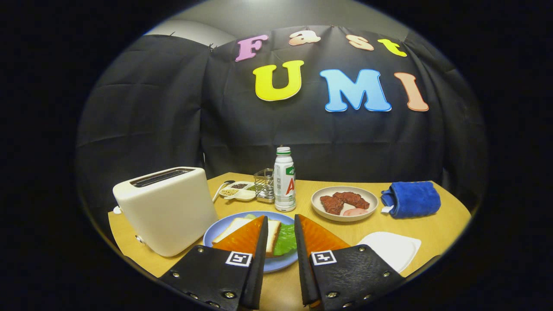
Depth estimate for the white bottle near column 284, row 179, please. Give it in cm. approx. 36.6 centimeters
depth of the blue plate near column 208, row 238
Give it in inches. approx. 8.0 inches
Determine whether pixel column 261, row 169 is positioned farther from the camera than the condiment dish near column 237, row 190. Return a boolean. true
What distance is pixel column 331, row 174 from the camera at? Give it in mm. approx. 656 millimeters
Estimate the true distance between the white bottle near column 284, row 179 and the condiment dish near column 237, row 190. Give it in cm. approx. 24.2 centimeters
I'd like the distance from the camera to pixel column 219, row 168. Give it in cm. approx. 88.4 centimeters
